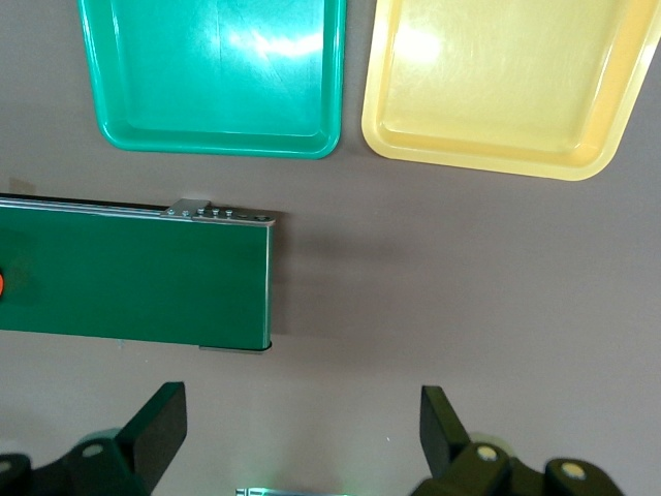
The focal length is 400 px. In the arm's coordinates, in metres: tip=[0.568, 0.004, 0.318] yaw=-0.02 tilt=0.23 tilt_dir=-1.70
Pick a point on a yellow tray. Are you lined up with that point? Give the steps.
Yellow tray: pixel (517, 87)
Where the gripper would land: (327, 207)
Offset right in the image: about 0.198 m
Offset up in the image: about 0.129 m
Image right, in the arm's axes = (cos(yaw), sin(yaw)) = (cos(-0.02), sin(-0.02)) = (1.000, -0.020)
Image up, in the arm's axes = (-sin(yaw), cos(yaw)) = (0.020, 1.000)
Move = offset right * image right + offset up * image up = 0.198 * (1.000, -0.020) + 0.129 * (0.020, 1.000) = (0.201, 0.125) m
New position = tip + move = (0.568, 0.004) + (0.201, 0.125) = (0.769, 0.129) m
Length of the move = sqrt(0.201^2 + 0.125^2) = 0.237 m
Lined up (within 0.02 m)? 0.237 >= 0.02, so no
